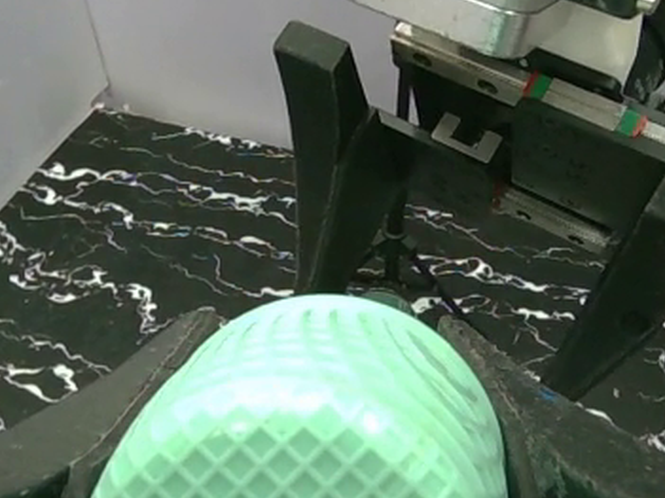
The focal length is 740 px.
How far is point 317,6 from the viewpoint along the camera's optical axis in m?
0.774

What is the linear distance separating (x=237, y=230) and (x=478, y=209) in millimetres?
550

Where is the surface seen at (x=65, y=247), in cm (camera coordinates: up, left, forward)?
(0.2, 28.0, 77.7)

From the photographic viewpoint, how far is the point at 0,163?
813 mm

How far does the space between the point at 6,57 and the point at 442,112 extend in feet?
2.263

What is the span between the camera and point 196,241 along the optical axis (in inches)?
30.68

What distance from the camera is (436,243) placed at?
77.4 cm

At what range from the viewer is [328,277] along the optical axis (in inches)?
10.15

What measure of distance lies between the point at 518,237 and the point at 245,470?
727 mm

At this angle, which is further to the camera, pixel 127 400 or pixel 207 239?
pixel 207 239

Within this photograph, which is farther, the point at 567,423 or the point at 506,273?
the point at 506,273

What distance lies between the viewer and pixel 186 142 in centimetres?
88.9

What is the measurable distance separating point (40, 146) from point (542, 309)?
59.4cm

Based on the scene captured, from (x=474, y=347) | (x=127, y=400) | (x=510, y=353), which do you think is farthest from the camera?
(x=510, y=353)

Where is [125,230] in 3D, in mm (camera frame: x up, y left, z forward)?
(20, 220, 792)

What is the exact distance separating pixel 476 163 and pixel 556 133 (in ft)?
0.151

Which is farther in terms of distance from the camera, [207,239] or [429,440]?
[207,239]

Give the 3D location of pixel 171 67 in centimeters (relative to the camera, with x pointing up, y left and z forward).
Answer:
(22.1, 19.6, 90.3)

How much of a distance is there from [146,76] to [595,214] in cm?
80.6

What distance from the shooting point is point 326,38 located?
7.99 inches

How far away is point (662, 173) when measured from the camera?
173mm

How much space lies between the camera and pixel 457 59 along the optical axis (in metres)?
0.196

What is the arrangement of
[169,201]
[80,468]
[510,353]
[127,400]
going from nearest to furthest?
[80,468] → [127,400] → [510,353] → [169,201]
